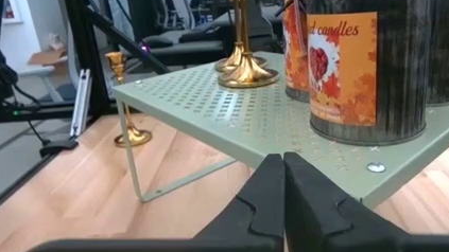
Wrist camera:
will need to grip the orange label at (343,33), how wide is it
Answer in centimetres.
roughly 3.7cm
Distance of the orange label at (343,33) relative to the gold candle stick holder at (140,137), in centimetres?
roughly 52.8cm
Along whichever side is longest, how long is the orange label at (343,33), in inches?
roughly 2.3in
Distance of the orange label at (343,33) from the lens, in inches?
roughly 6.7in
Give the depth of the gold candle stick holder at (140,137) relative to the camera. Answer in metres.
roughly 0.627m
